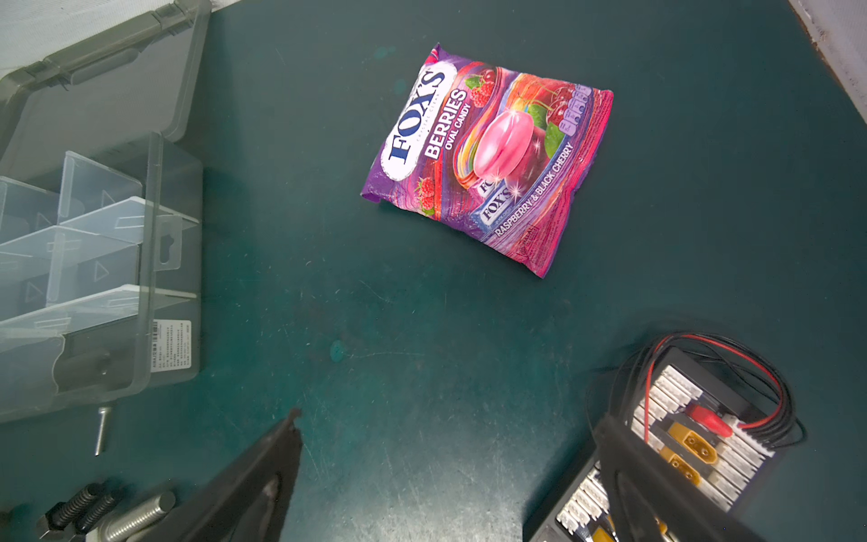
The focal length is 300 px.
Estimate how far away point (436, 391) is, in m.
0.212
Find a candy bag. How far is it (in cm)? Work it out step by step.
Location: (488, 154)
Opposite edges: (401, 113), (579, 185)
Span in pixels = sqrt((579 - 401)^2 + (185 - 113)^2) = 192 px
Real span: about 14.2 cm
Depth = focal length * real span / span in pixels = 300 * 14.2 / 192 = 22.2 cm
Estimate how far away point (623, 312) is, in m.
0.201
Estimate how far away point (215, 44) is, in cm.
33.6
